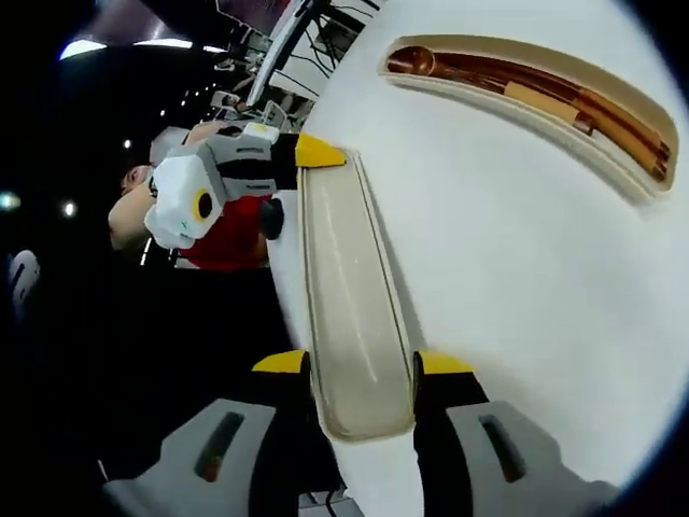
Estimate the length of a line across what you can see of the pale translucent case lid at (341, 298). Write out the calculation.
Real size ≈ 5.2 cm
Opposite edges: (307, 301), (396, 294)
Size in pixels = √((396 − 307)² + (301 − 294)²) = 89 px
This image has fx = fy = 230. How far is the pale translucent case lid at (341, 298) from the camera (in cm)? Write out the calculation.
Depth = focal length × real size / size in pixels = 230 × 5.2 / 89 = 13.4 cm
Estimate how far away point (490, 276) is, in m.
0.104
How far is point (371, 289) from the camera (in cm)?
13.5
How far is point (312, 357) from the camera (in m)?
0.111
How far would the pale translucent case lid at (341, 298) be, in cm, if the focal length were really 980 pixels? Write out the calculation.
Depth = focal length × real size / size in pixels = 980 × 5.2 / 89 = 57.3 cm
